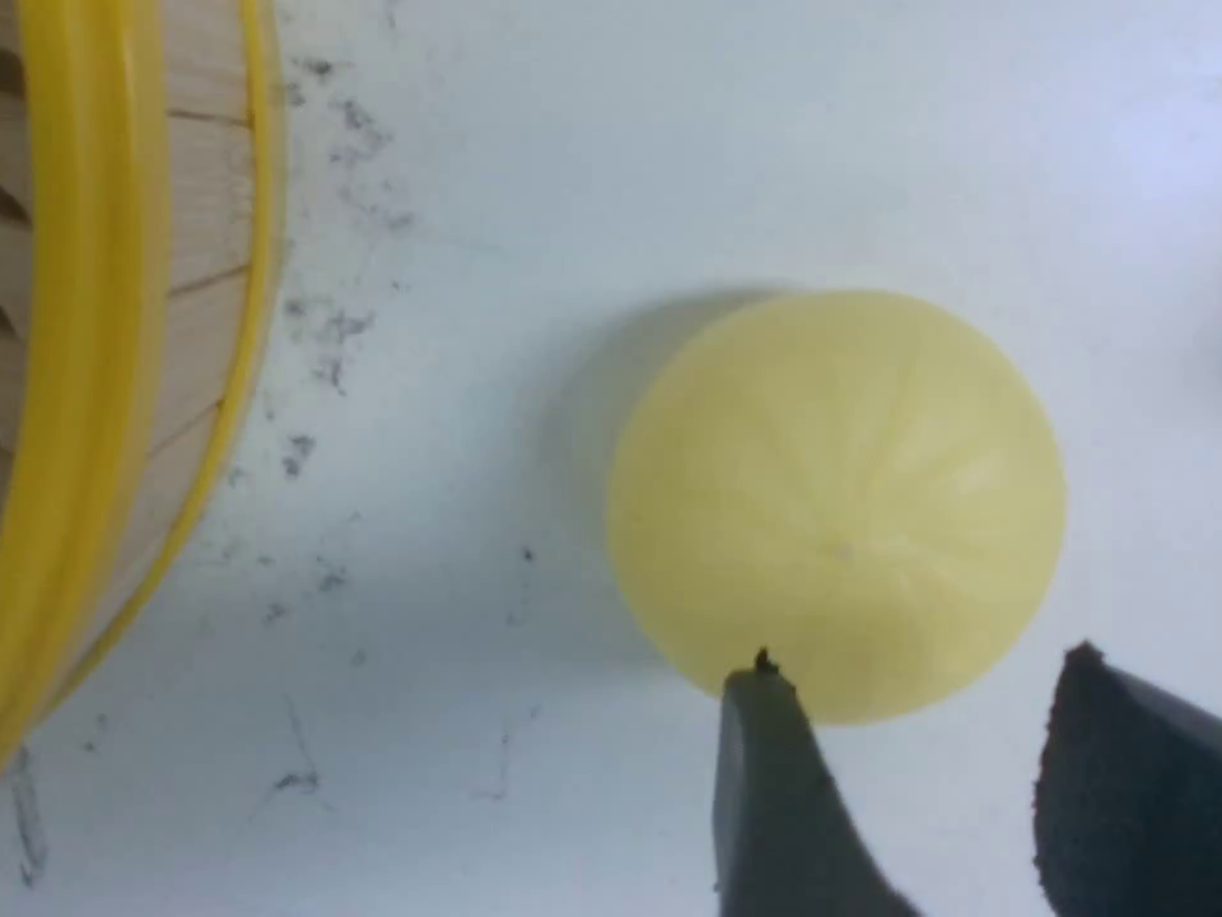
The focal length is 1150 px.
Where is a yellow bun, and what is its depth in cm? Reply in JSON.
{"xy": [838, 488], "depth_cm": 13.1}
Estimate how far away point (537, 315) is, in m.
0.16
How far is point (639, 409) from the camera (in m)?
0.15
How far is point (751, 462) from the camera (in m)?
0.14
